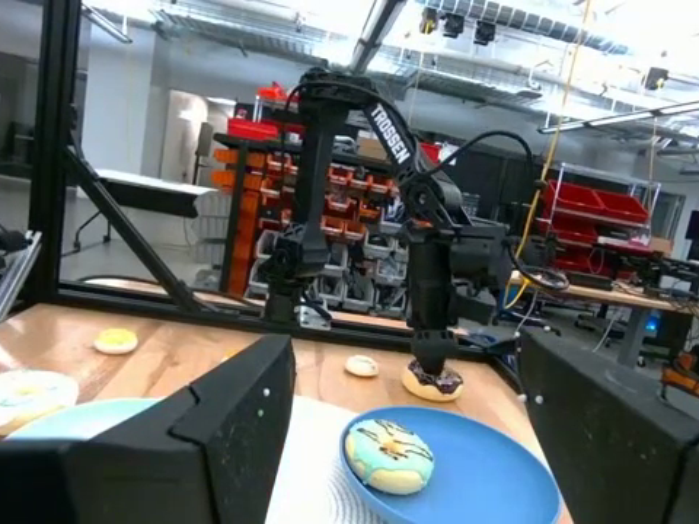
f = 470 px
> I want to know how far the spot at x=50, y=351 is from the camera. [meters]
0.569 meters.
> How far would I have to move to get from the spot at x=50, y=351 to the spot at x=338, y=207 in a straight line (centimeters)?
189.0 centimeters.
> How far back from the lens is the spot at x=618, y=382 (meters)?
0.074 meters.
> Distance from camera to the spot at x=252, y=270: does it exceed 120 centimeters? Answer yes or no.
Yes.
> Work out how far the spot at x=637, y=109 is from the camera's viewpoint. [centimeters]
475.0 centimeters.
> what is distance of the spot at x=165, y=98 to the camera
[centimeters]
490.9 centimeters.
